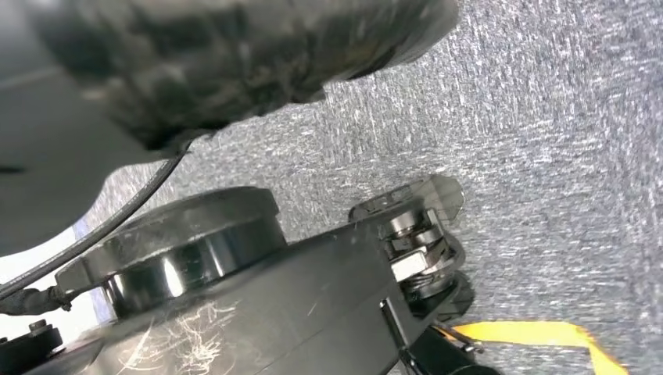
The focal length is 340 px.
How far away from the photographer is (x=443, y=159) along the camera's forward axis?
1.246 feet

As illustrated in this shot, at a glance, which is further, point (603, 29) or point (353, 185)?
point (353, 185)

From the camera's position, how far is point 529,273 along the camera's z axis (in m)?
0.355

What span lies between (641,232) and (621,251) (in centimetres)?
2.4

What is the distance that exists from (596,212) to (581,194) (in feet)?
0.070

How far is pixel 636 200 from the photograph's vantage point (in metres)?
0.311

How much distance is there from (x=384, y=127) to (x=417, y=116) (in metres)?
0.042

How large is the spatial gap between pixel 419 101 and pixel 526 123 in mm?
112

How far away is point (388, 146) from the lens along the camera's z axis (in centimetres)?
40.6

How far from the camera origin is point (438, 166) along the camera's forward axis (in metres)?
0.383

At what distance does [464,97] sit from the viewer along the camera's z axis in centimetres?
36.4

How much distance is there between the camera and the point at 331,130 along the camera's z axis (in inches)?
17.11

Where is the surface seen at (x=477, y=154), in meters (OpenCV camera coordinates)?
(0.157, -0.033, 0.365)

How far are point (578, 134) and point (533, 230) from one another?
10.4 centimetres

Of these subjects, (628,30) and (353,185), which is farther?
(353,185)

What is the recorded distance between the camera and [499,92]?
34.9 cm

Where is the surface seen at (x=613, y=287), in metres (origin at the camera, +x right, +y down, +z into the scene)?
(0.274, 0.101, 0.325)

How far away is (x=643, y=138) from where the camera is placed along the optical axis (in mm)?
304

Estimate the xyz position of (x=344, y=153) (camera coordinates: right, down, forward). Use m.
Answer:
(0.015, -0.040, 0.430)
